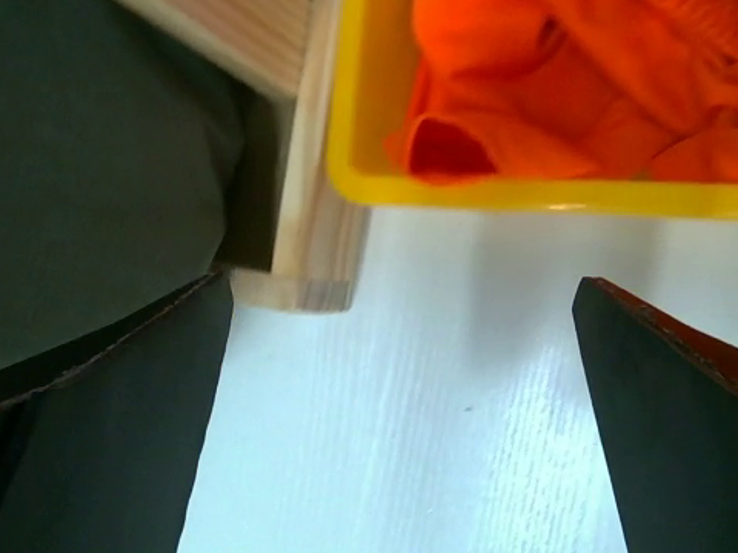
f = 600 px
how far between the spot at pixel 468,115 and the spot at pixel 225,162
(Unit: millimeters)

123 mm

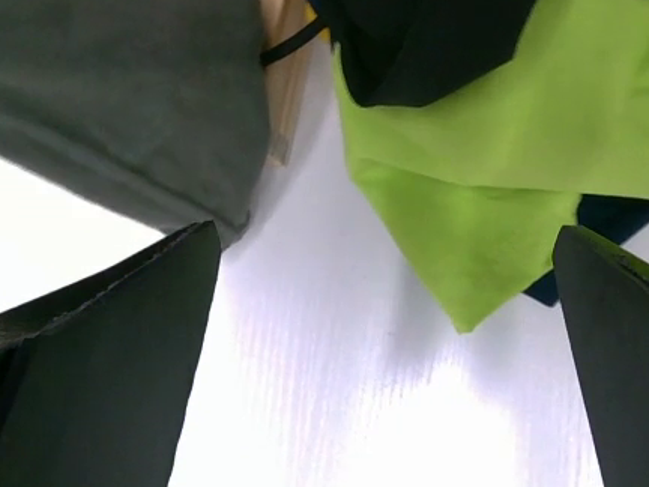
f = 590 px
how far between the spot at pixel 607,36 and the spot at pixel 598,187
(Unit: millimeters)

55 mm

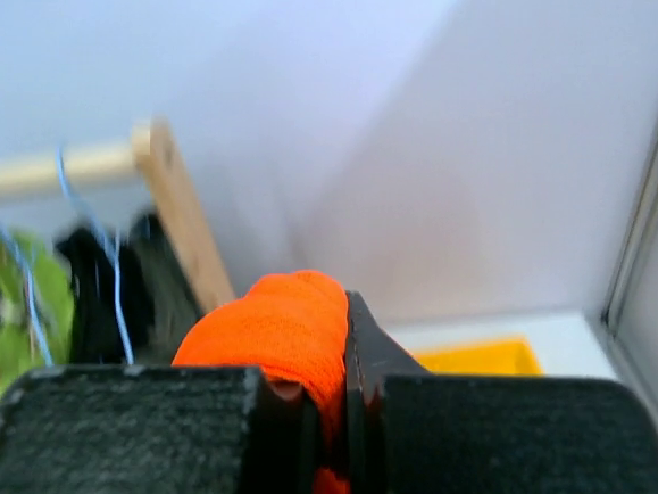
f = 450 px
how far between the spot at pixel 547,59 and the spot at pixel 624,67
(Unit: millimeters)

112 mm

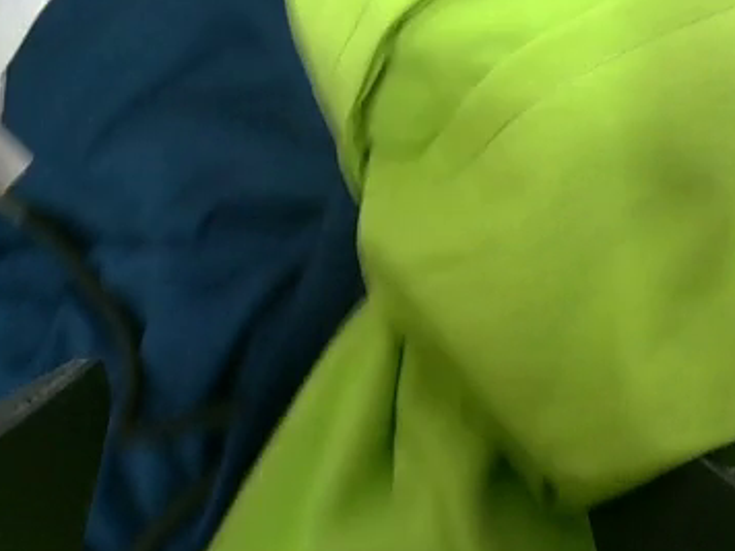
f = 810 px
how far between the spot at pixel 250,118 and the spot at pixel 184,261
(Unit: millimeters)

47 mm

